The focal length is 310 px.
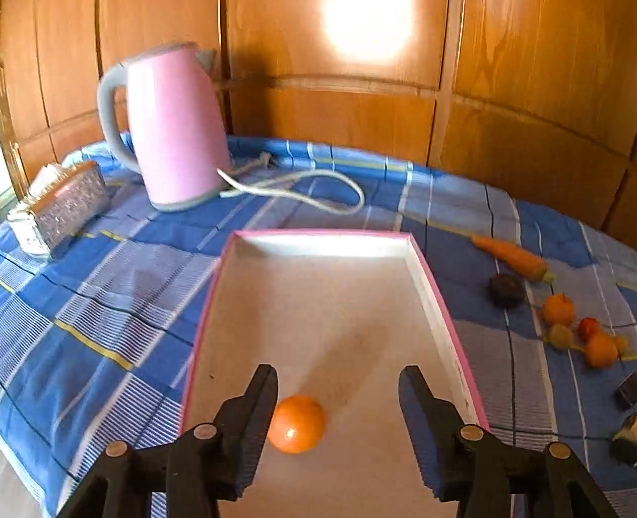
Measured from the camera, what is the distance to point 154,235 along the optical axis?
0.371 meters

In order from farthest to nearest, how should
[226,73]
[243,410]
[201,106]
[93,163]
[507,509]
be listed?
1. [226,73]
2. [93,163]
3. [201,106]
4. [243,410]
5. [507,509]

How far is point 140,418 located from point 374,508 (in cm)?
17.5

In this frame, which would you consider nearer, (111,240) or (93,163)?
(111,240)

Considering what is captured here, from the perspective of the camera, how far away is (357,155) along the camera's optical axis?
19.92 inches

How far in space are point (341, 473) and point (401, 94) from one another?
19.72 inches

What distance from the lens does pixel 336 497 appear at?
0.469 feet

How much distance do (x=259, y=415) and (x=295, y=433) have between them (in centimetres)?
7.9

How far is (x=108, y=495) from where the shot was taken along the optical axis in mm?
43

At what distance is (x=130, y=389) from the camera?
0.196 metres

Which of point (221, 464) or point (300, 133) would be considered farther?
point (300, 133)

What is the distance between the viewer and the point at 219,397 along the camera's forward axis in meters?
0.195

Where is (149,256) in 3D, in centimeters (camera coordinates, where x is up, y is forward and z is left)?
(0.7, 33.4, 20.3)

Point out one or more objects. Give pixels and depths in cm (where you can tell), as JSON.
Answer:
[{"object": "pink-rimmed white tray", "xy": [329, 292], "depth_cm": 28.2}, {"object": "silver tissue box", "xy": [61, 206]}, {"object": "pink kettle", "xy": [173, 126], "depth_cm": 35.3}, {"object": "white cord", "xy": [304, 197]}, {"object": "small orange", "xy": [296, 424], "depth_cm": 15.4}]

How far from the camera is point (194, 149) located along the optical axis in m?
0.385

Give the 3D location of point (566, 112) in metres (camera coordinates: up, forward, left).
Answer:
(0.256, 0.342, -0.395)

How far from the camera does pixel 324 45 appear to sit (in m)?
0.417

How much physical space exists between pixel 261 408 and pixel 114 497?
0.058 m
